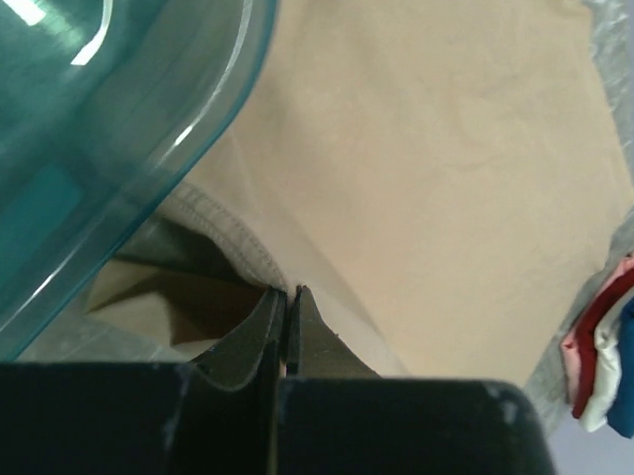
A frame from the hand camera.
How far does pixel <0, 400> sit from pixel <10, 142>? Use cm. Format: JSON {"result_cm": 18.7}
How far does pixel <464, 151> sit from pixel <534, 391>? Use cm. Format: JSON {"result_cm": 49.7}
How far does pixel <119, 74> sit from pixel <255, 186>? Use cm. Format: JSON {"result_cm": 8.8}
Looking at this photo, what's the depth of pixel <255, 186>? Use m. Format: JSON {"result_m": 0.241}
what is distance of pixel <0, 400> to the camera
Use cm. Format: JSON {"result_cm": 3.1}
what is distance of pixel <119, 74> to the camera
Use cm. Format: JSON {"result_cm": 19.1}
